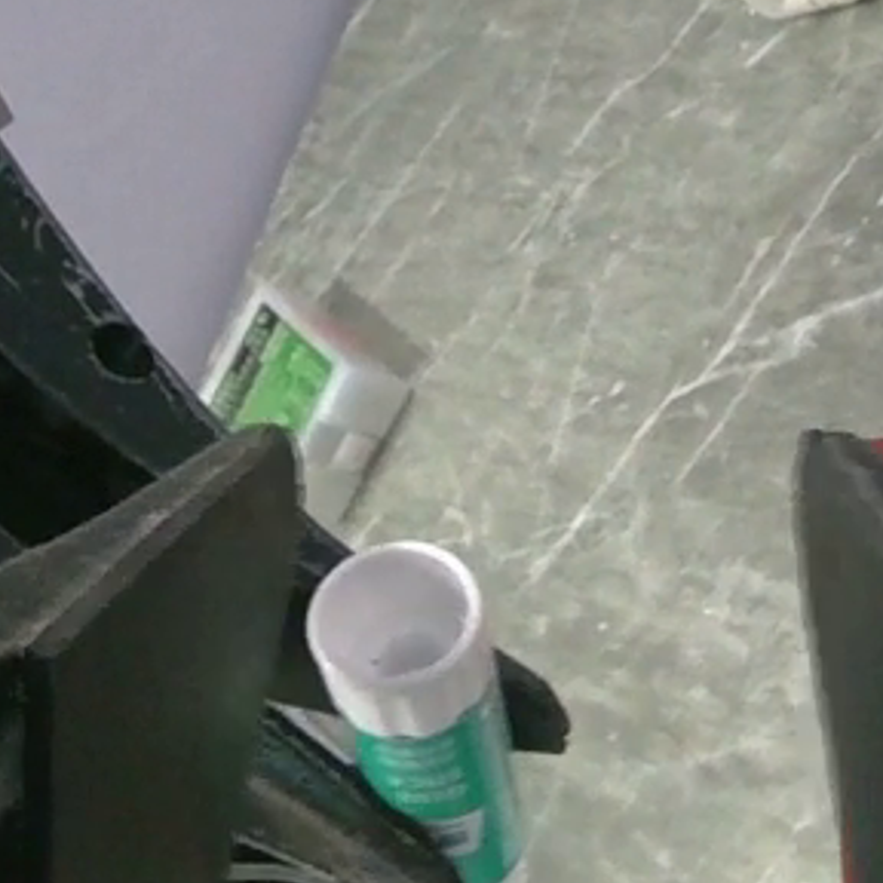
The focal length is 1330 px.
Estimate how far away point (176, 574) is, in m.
0.099
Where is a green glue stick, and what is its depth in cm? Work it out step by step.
Position in the image: (400, 645)
Endpoints: (363, 766), (501, 707)
Size in pixels = √((501 - 363)² + (766 - 707)²) = 150 px
Actual size ≈ 1.8 cm
Distance from the camera = focal length · actual size / size in pixels = 1330 · 1.8 / 150 = 16.0 cm
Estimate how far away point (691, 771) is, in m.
0.512
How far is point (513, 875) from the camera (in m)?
0.180
